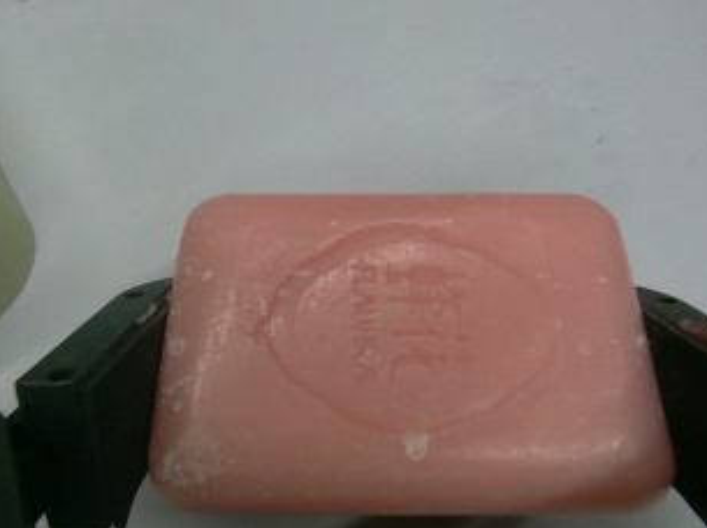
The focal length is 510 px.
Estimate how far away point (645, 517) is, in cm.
9.3
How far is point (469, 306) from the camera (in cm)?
7.4
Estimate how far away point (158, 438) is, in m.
0.070
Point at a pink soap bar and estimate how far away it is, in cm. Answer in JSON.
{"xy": [406, 374], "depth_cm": 7.0}
